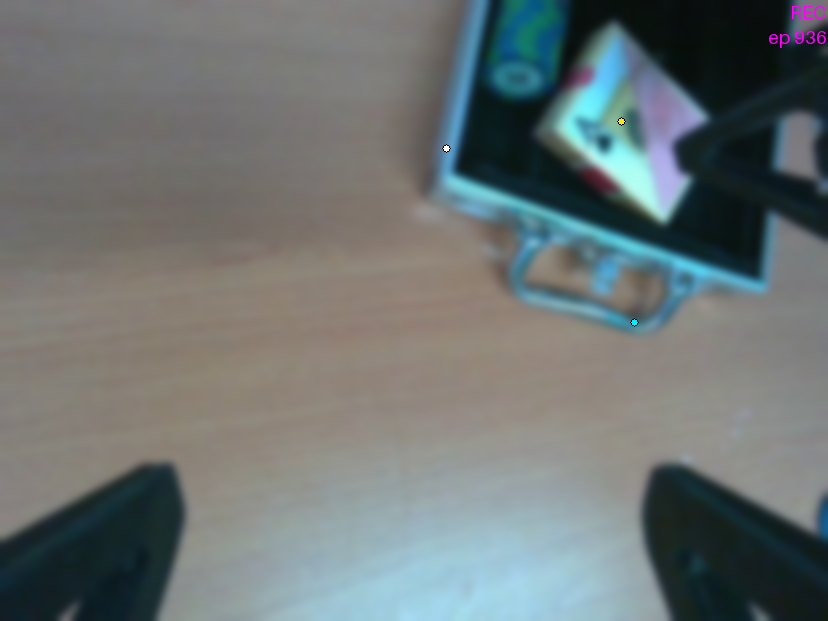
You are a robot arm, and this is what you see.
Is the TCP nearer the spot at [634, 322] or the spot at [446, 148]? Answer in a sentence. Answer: Of the spot at [634, 322] and the spot at [446, 148], the one closer to the gripper's fingertips is the spot at [446, 148].
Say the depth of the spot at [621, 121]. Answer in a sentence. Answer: Looking through the camera, the spot at [621, 121] is about 264 millimetres away.
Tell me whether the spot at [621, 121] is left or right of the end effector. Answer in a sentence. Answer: With the gripper as reference, the spot at [621, 121] sits to the right.
